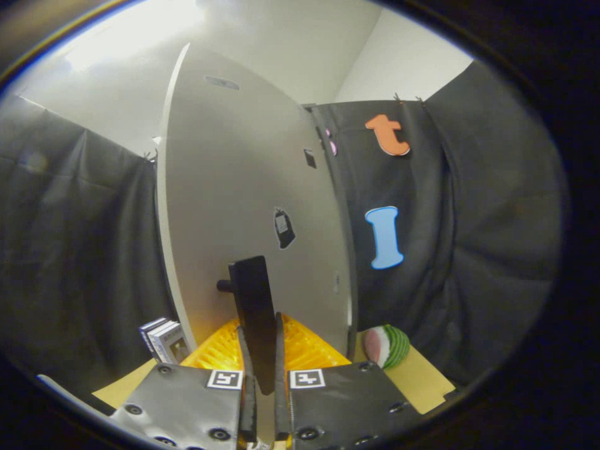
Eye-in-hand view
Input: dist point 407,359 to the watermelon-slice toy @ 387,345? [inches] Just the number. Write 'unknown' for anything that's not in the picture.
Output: 4.6
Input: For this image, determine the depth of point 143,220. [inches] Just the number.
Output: 30.8
